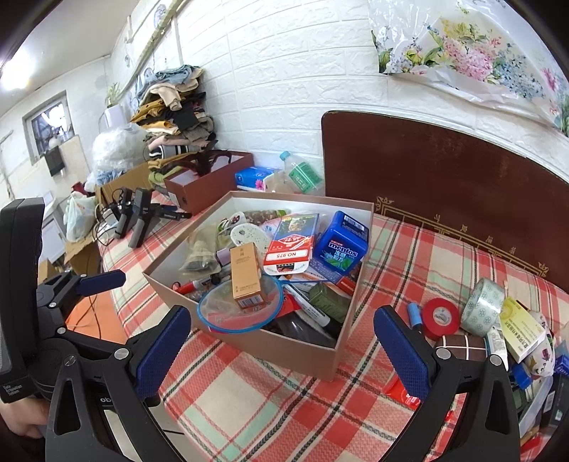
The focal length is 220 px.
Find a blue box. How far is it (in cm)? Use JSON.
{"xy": [342, 244], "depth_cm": 24.8}
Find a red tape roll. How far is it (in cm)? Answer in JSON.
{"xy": [441, 316], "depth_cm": 26.1}
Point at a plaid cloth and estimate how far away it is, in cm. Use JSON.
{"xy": [242, 408], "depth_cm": 22.2}
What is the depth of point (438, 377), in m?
0.051
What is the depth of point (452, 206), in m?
0.373
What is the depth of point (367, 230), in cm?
27.6
